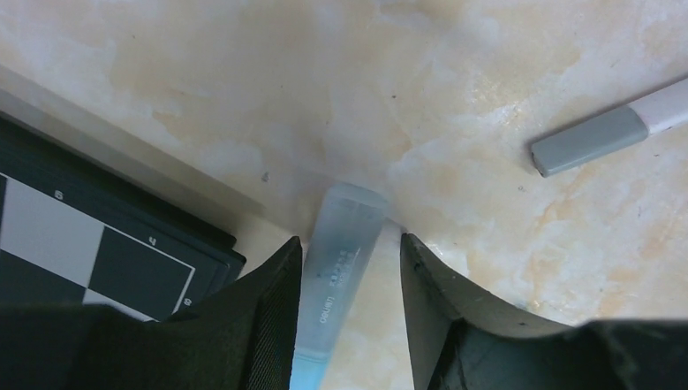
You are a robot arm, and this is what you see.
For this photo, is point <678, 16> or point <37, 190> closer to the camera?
point <678, 16>
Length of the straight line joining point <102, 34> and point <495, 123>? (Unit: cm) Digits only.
13.6
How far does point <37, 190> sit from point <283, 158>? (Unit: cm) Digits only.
8.8
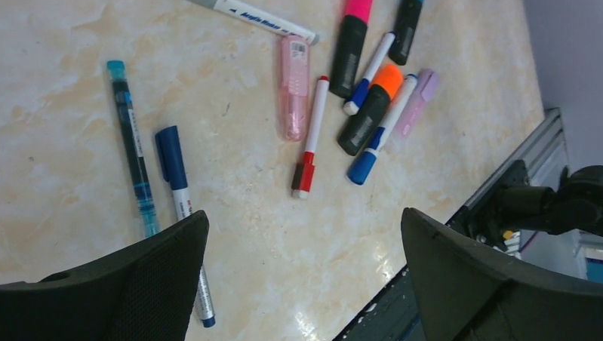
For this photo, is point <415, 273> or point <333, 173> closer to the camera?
point <415, 273>
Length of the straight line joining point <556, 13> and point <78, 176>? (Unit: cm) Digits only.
76.3
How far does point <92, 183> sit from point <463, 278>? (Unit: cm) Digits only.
20.3
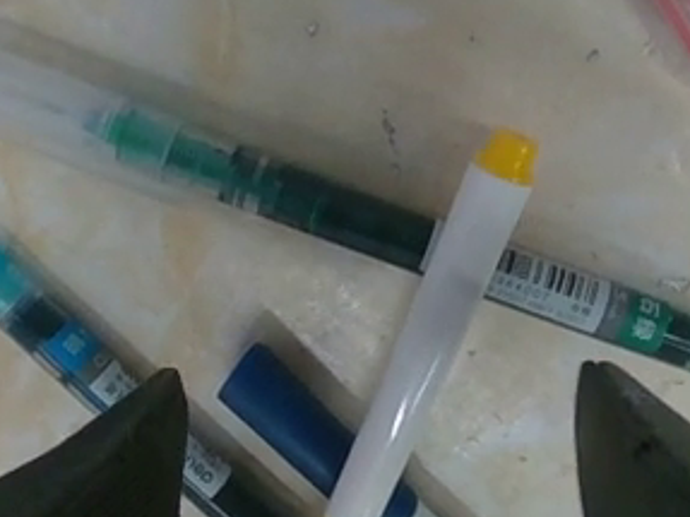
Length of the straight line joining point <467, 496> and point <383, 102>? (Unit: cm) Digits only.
7.5
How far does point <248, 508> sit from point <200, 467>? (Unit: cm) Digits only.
1.2
